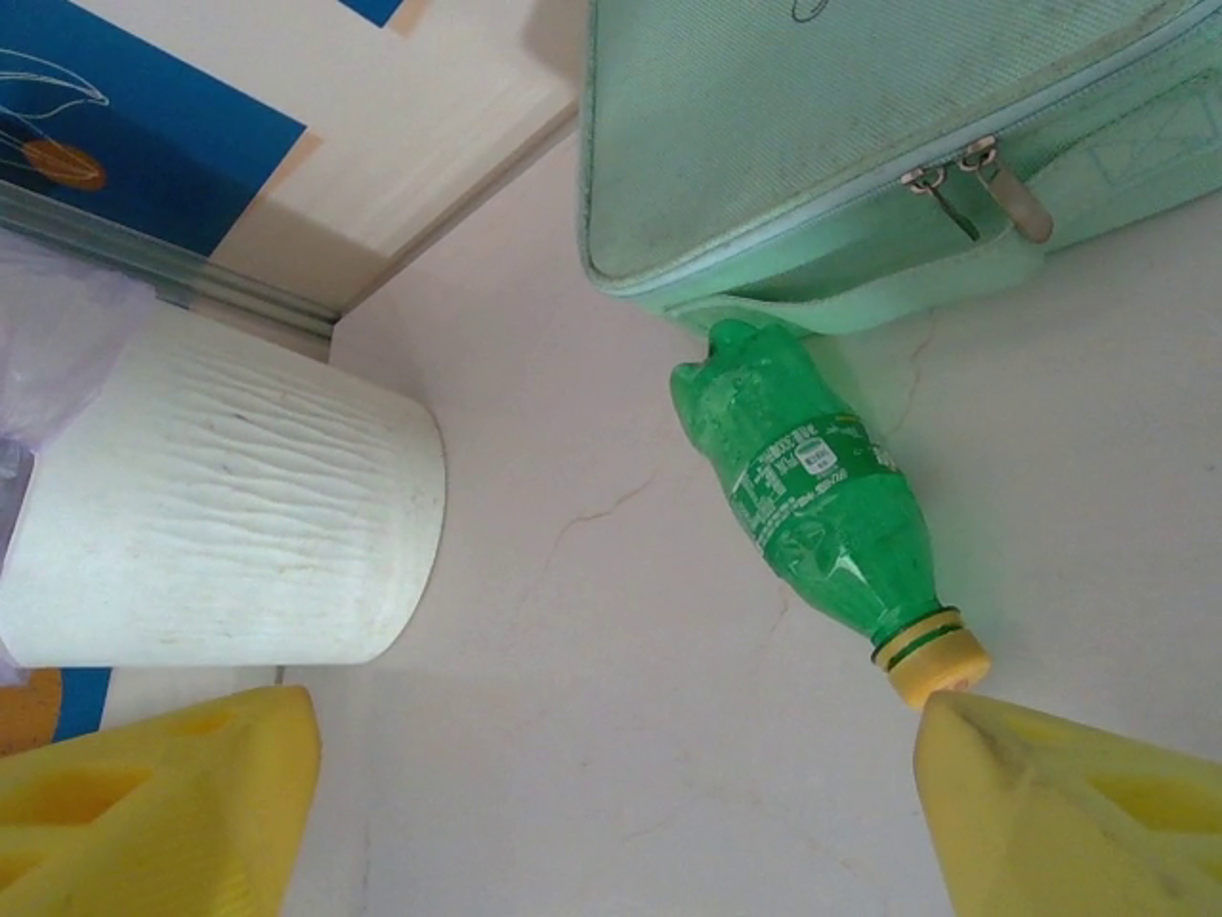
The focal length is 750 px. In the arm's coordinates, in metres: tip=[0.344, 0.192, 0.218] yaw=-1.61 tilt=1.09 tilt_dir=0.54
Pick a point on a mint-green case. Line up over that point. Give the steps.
Mint-green case: pixel (833, 167)
Where the gripper would land: (1106, 740)
Gap right in the picture ~ -0.018 m
Gap up in the picture ~ 0.172 m
Picture right, in the arm's axes = (cos(yaw), sin(yaw)) = (cos(-1.61), sin(-1.61)) = (-0.039, -0.999)
Picture up, in the arm's axes = (-sin(yaw), cos(yaw)) = (0.999, -0.039)
Move = gap right * picture right + gap up * picture up = -0.018 * (-0.039, -0.999) + 0.172 * (0.999, -0.039) = (0.173, 0.011) m
Target = tip + move = (0.344, 0.192) + (0.173, 0.011) = (0.517, 0.203) m
Length of the move = sqrt(0.173**2 + 0.011**2) = 0.173 m
Lined up to begin with (within 0.02 m)? 0.173 >= 0.02, so no
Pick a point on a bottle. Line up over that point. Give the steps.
Bottle: pixel (829, 511)
Where the gripper would land: (1106, 740)
Gap right in the picture ~ -0.052 m
Gap up in the picture ~ 0.072 m
Picture right, in the arm's axes = (cos(yaw), sin(yaw)) = (cos(-1.61), sin(-1.61)) = (-0.039, -0.999)
Picture up, in the arm's axes = (-sin(yaw), cos(yaw)) = (0.999, -0.039)
Move = gap right * picture right + gap up * picture up = -0.052 * (-0.039, -0.999) + 0.072 * (0.999, -0.039) = (0.074, 0.049) m
Target = tip + move = (0.344, 0.192) + (0.074, 0.049) = (0.418, 0.241) m
Length of the move = sqrt(0.074**2 + 0.049**2) = 0.089 m
Lined up to begin with (within 0.02 m)? 0.089 >= 0.02, so no
